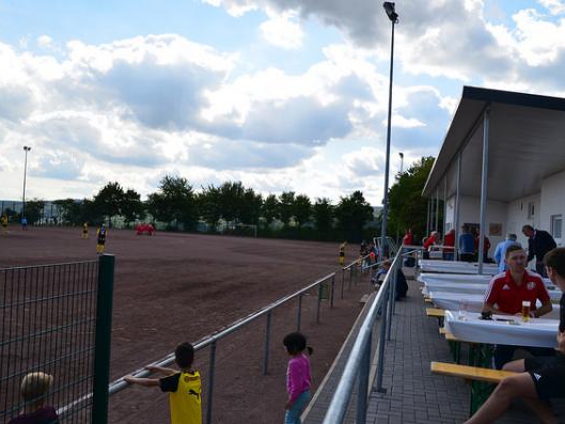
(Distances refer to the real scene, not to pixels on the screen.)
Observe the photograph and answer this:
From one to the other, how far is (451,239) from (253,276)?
24.6ft

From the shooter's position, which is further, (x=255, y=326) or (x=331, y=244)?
(x=331, y=244)

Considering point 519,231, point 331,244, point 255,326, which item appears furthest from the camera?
point 331,244

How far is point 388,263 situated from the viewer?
44.5 feet

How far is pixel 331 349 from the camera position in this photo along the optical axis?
10106 mm

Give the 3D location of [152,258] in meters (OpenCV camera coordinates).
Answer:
(-6.18, 2.23, 26.72)

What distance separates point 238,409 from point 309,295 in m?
11.0

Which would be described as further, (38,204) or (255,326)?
(38,204)

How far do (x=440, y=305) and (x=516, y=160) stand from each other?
8.77 metres

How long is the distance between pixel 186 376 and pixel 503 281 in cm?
345

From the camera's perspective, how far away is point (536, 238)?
40.7 feet

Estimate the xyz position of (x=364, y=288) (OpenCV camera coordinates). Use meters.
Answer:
(3.09, 2.90, 21.26)

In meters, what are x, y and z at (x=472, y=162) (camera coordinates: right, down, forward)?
(5.45, -1.41, 16.20)

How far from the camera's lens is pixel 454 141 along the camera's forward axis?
1247 centimetres

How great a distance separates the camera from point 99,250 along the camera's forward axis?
2766 cm

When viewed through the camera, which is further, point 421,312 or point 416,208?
point 416,208

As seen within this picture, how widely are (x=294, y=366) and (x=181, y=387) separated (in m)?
1.27

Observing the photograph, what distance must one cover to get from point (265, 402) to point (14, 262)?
17.1 metres

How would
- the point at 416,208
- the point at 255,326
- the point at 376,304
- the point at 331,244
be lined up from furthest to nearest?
the point at 331,244 → the point at 416,208 → the point at 255,326 → the point at 376,304

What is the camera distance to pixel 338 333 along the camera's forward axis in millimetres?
11701

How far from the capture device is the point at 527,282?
19.5 ft

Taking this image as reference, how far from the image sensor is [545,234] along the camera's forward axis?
40.6 feet

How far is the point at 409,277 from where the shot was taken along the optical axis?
2177 cm
